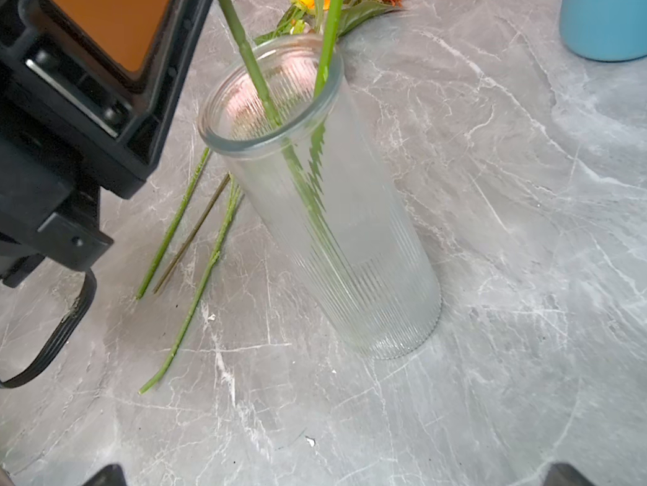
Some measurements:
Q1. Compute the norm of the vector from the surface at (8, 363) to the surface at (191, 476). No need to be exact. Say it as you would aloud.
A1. Two hundred ninety-three millimetres

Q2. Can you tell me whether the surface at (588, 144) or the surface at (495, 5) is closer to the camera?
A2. The surface at (588, 144)

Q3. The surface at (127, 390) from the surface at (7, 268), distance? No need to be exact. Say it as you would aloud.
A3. Two hundred seventy-one millimetres

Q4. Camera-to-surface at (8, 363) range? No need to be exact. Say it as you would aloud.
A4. Four hundred seventy-two millimetres

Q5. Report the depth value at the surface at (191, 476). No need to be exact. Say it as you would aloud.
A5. Three hundred twenty-one millimetres

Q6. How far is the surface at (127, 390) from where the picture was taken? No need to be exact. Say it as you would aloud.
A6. Three hundred eighty-seven millimetres

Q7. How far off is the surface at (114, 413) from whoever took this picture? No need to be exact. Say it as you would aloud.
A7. Three hundred eighty millimetres

